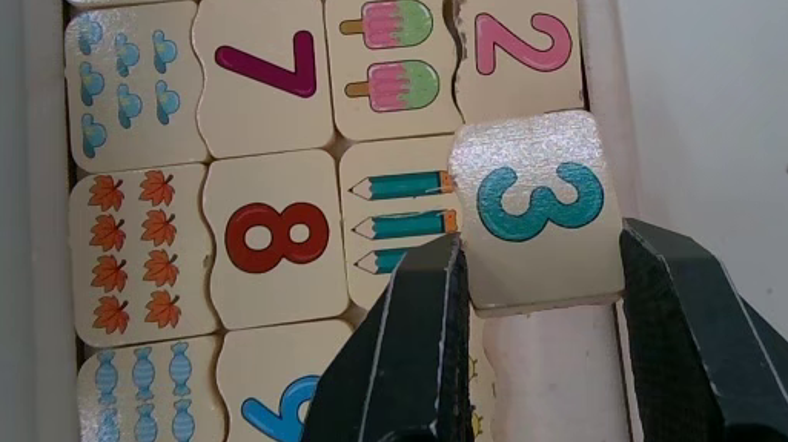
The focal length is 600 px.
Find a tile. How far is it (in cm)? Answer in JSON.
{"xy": [264, 103], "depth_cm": 12.7}
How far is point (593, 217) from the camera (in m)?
0.097
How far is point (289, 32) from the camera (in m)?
0.129
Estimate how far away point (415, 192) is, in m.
0.127
